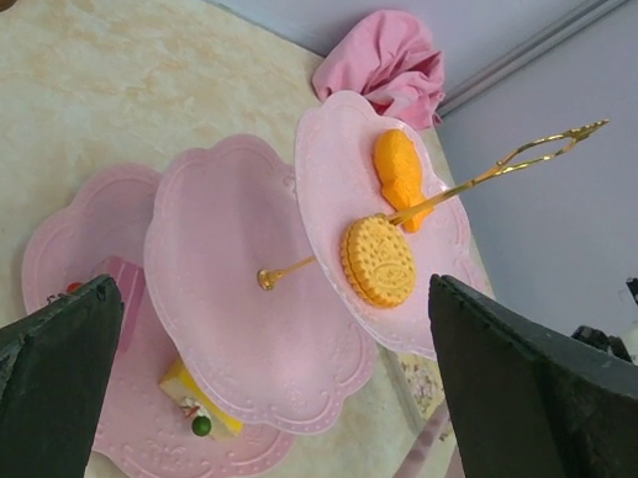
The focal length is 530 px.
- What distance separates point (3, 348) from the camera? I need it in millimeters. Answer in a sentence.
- Point (3, 348) sits 89 millimetres from the camera.
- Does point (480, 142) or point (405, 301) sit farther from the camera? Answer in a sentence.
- Measured from the camera, the farther of point (480, 142) and point (405, 301) is point (480, 142).
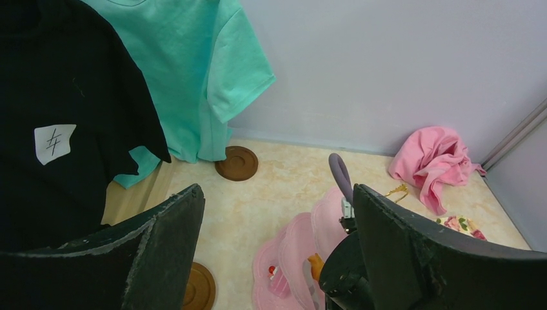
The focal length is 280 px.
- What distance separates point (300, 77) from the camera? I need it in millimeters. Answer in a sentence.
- Point (300, 77) sits 695 millimetres from the camera.
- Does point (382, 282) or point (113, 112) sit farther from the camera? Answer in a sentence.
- Measured from the camera, the farther of point (382, 282) and point (113, 112) is point (113, 112).
